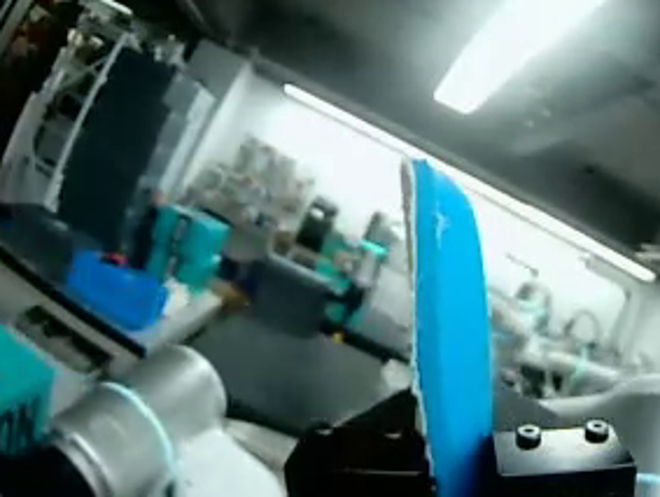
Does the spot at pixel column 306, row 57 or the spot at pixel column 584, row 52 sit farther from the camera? The spot at pixel column 306, row 57.
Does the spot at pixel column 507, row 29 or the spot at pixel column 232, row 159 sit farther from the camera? The spot at pixel column 232, row 159.
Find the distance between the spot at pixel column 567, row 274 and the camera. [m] About 4.93 m.
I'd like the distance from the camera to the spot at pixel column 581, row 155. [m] About 4.33 m.
